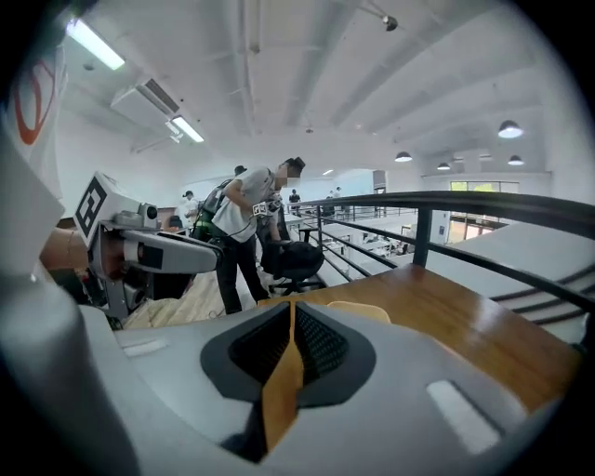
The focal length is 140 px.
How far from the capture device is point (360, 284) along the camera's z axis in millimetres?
405

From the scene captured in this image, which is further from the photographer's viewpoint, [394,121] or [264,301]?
[394,121]

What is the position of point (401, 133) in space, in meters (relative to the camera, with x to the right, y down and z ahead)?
(3.566, -3.355, 3.436)

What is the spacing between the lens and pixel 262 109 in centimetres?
277.8

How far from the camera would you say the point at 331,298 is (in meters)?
0.363

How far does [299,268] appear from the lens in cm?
121.8

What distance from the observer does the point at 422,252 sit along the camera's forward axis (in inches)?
20.81

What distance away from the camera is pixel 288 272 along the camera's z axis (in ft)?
3.932

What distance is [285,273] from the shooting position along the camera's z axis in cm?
119.7

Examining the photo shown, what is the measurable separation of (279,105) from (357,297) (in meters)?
4.136

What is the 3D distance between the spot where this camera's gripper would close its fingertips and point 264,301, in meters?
0.325

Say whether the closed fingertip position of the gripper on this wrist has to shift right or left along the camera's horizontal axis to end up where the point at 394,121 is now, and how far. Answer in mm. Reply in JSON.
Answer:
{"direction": "right", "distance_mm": 3003}

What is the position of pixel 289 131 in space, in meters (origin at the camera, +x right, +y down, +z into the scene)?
(-0.163, -3.210, 3.861)

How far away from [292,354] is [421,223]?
723mm

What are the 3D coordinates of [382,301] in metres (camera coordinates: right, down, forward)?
(0.230, 0.179, 0.312)

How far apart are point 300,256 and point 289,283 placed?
0.434m

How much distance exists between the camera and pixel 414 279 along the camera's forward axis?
36.9cm

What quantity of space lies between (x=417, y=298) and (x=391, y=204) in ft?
1.736

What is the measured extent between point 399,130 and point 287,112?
361.5cm

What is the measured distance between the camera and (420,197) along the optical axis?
47.8 centimetres

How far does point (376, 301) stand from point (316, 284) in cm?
130.4
